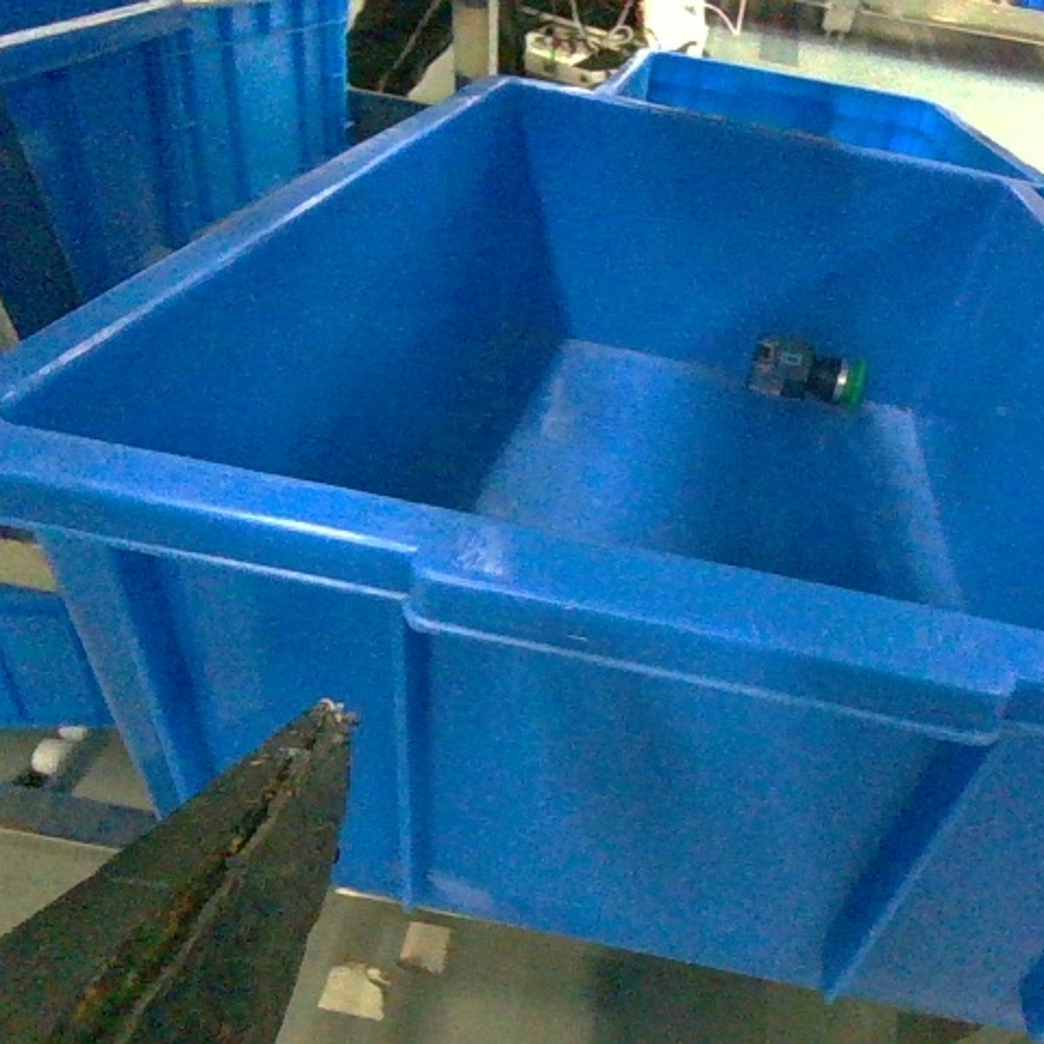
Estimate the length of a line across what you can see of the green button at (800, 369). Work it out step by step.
Actual span ≈ 7.7 cm
Edges: (754, 362), (863, 380)
Apparent span = √((863 − 754)² + (380 − 362)²) = 110 px
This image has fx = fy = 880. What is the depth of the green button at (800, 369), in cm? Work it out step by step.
Distance = focal length × actual span ÷ apparent span = 880 × 7.7 ÷ 110 = 61.6 cm
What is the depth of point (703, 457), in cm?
55.4
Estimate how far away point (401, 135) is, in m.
0.411
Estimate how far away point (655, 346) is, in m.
0.647
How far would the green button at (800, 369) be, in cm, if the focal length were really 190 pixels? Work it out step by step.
Distance = focal length × actual span ÷ apparent span = 190 × 7.7 ÷ 110 = 13.3 cm
